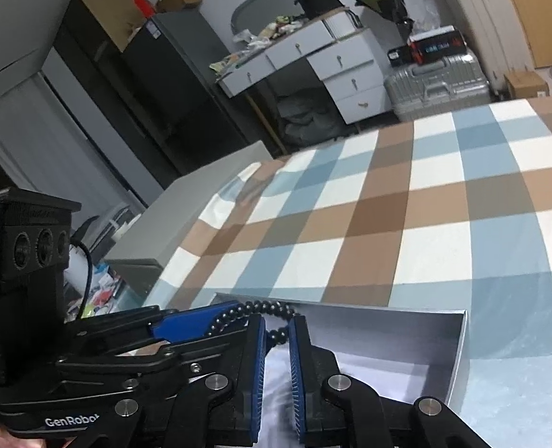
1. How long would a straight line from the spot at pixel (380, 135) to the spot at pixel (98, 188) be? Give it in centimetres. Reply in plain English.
Taking depth into account, the spot at pixel (380, 135) and the spot at pixel (98, 188) are 338.0 cm apart.
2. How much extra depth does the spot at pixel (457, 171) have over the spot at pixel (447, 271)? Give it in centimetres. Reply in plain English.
The depth of the spot at pixel (457, 171) exceeds that of the spot at pixel (447, 271) by 7.9 cm.
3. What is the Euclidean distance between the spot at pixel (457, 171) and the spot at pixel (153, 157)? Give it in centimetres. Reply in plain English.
The direct distance between the spot at pixel (457, 171) and the spot at pixel (153, 157) works out to 278.6 cm.
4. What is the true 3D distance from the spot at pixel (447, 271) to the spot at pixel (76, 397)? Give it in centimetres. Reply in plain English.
The actual distance between the spot at pixel (447, 271) and the spot at pixel (76, 397) is close to 23.8 cm.
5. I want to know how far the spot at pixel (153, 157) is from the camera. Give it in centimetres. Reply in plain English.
Relative to the camera, the spot at pixel (153, 157) sits at a depth of 262.2 cm.
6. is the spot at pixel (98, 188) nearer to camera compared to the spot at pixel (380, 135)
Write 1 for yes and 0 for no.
0
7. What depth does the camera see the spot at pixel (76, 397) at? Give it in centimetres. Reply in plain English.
The distance from the camera to the spot at pixel (76, 397) is 7.9 cm.
